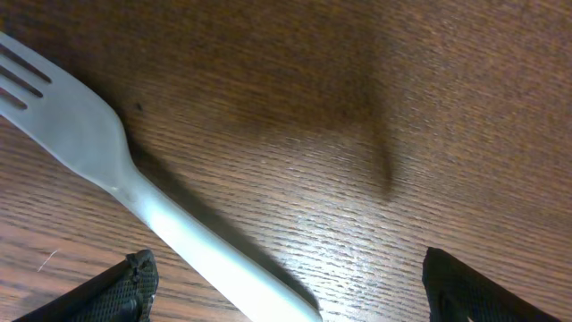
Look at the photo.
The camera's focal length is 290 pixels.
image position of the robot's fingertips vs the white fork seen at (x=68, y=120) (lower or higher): Lower
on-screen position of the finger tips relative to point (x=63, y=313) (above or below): Above
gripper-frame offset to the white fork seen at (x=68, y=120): Left by 0.07 m, up by 0.04 m, forward by 0.02 m
